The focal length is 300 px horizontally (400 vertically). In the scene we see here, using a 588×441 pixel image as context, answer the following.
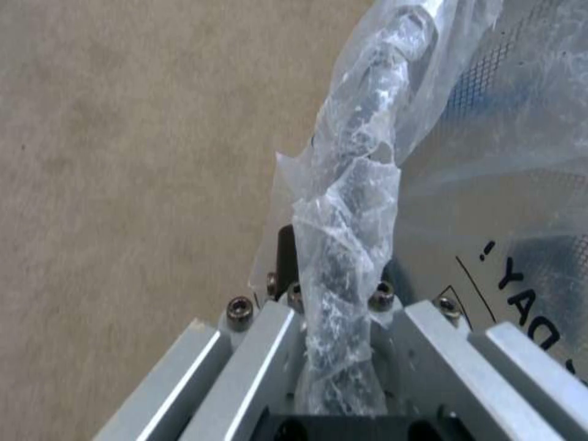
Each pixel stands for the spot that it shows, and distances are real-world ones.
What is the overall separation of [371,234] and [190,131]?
44.2 centimetres

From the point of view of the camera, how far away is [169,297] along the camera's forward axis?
1.307ft

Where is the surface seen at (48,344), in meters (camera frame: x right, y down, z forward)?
(-0.299, 0.110, 0.360)

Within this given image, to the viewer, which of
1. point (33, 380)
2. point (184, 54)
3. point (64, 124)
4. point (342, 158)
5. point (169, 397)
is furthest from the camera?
point (184, 54)

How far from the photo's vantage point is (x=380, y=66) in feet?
0.369

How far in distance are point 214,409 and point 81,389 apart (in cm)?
38.8

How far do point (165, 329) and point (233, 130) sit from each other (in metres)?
0.253

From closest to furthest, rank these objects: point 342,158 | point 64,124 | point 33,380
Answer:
point 342,158, point 33,380, point 64,124

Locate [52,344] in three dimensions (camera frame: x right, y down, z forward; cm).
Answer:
(-29.4, 11.0, 36.1)

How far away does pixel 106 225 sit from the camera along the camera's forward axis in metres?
0.415

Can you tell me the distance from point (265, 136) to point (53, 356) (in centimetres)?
36.3

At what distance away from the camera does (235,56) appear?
552mm

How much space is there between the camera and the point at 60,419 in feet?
1.109

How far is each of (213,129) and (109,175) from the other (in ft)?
0.531

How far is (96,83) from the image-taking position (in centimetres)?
49.1

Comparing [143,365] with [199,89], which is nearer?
[143,365]

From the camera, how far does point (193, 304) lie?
1.310 ft

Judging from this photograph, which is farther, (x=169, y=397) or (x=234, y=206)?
(x=234, y=206)

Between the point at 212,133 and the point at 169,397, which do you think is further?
the point at 212,133

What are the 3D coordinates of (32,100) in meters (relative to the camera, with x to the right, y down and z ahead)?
(-0.413, -0.146, 0.465)

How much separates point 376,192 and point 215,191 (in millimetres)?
381

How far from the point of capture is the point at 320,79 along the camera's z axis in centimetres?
56.0

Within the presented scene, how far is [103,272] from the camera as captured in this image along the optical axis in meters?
0.396
